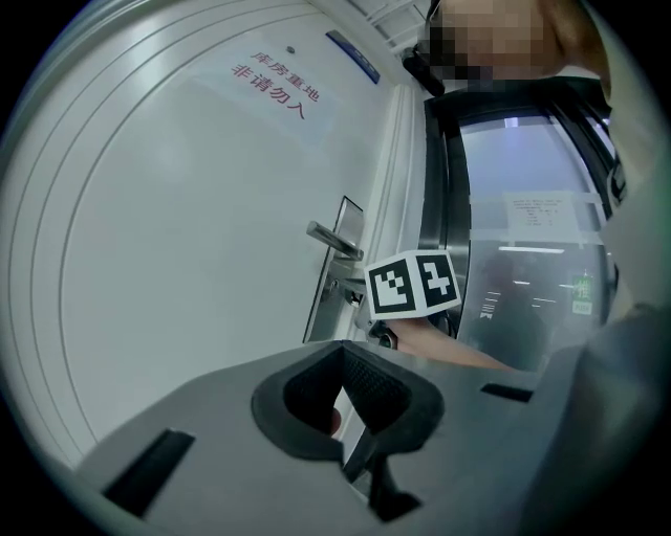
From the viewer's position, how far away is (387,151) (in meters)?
0.418

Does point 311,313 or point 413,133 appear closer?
point 311,313

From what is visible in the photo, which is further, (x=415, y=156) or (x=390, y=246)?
(x=415, y=156)

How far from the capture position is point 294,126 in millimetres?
244

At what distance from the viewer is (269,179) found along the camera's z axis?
0.766 feet

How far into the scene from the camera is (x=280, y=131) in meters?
0.229

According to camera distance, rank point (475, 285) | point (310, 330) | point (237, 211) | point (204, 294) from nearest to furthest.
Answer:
point (204, 294)
point (237, 211)
point (310, 330)
point (475, 285)

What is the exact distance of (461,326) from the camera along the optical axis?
0.479 metres

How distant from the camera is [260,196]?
8.94 inches

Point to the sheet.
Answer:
(538, 208)

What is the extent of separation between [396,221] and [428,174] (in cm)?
46.0

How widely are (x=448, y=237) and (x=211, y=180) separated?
0.765 m

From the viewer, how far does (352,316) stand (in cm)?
34.6

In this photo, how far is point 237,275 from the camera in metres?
0.215

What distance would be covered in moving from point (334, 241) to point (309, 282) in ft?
0.317

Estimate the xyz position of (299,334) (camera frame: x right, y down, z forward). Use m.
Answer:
(-0.072, 0.132, 0.289)

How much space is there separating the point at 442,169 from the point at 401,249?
22.50 inches

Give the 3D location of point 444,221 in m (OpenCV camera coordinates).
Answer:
(0.451, -0.191, 0.577)
